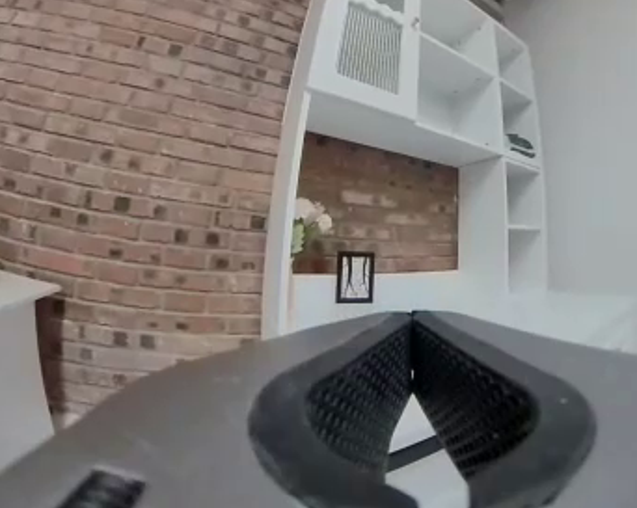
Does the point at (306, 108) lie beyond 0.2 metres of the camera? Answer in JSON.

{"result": true}

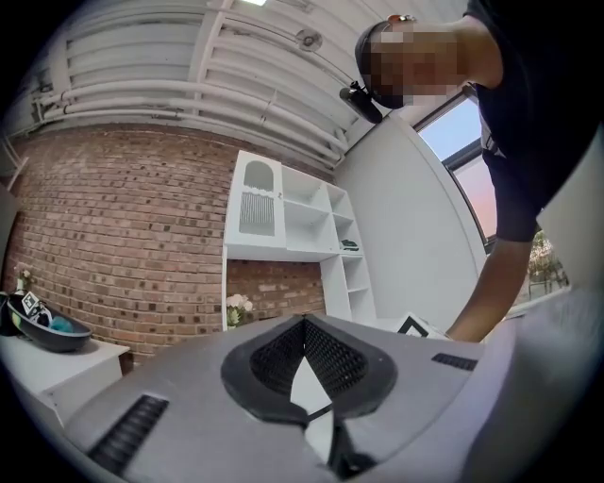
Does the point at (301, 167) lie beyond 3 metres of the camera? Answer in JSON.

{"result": false}

